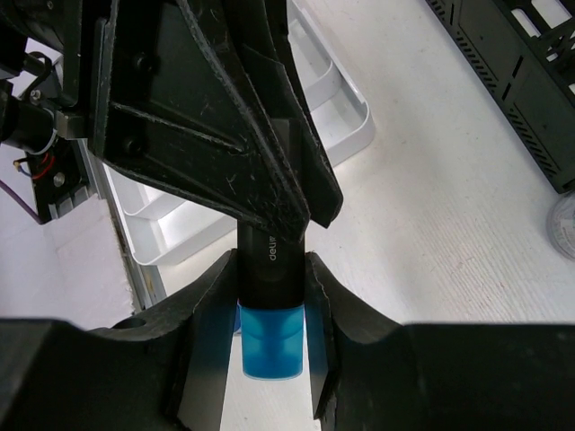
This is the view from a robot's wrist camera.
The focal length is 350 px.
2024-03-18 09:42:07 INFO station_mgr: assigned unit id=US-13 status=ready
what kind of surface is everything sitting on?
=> a pale wood-grain tabletop
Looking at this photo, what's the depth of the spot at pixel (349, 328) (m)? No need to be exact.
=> It's about 0.07m away.
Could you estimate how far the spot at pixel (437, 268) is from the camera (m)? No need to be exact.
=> It's roughly 0.29m from the lens.
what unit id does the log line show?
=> the unit id in the log line is US-13.
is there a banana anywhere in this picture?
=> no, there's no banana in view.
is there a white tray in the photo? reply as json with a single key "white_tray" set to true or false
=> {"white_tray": true}
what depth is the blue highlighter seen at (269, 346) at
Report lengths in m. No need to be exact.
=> It's roughly 0.14m from the lens.
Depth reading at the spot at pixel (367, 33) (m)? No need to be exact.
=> 0.34m, roughly.
